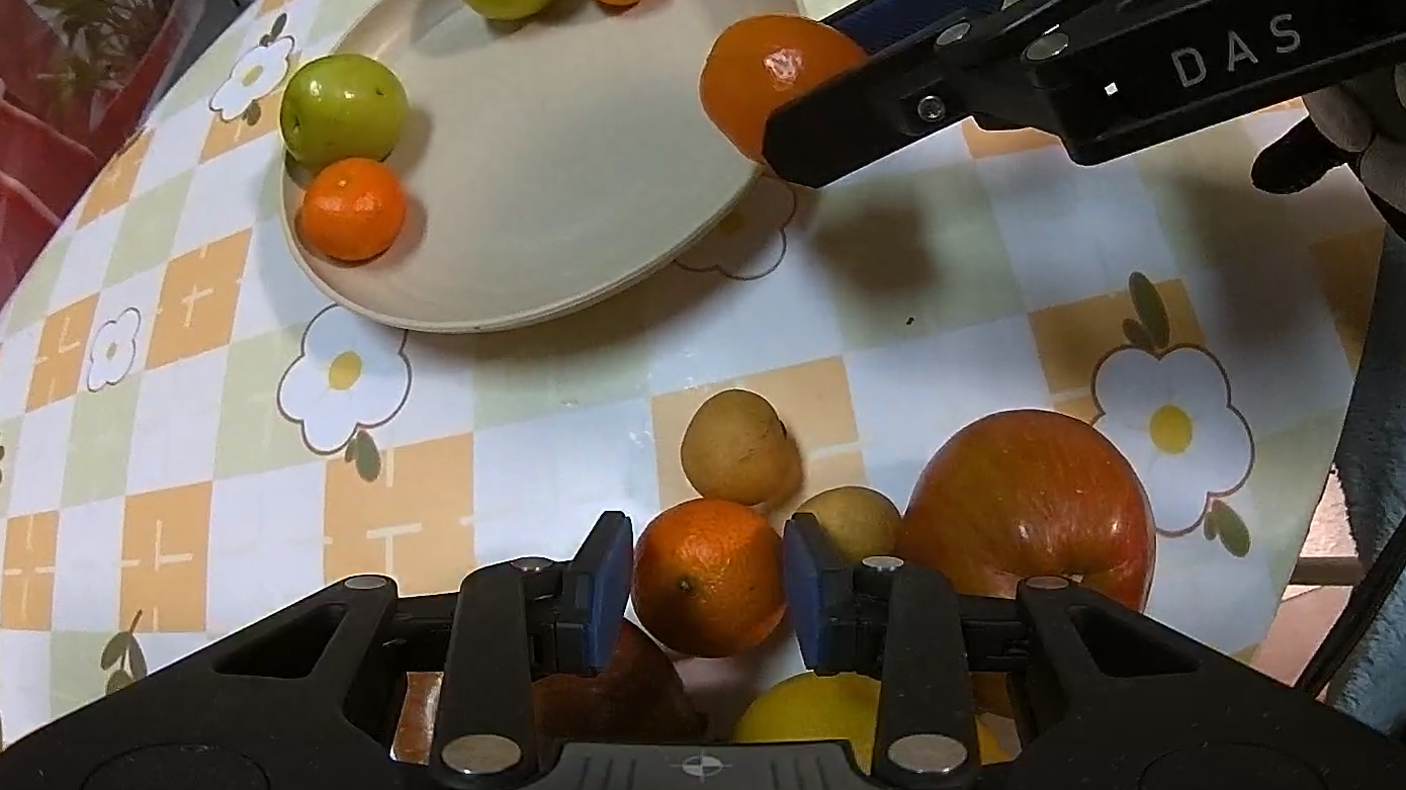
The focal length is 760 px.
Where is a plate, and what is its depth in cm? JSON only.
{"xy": [558, 160], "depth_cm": 25.0}
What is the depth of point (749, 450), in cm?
17.9
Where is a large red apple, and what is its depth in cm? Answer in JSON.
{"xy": [1025, 493], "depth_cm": 13.4}
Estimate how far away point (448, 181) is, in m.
0.26
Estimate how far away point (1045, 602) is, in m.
0.09
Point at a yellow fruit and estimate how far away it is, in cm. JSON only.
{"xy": [738, 452], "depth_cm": 17.9}
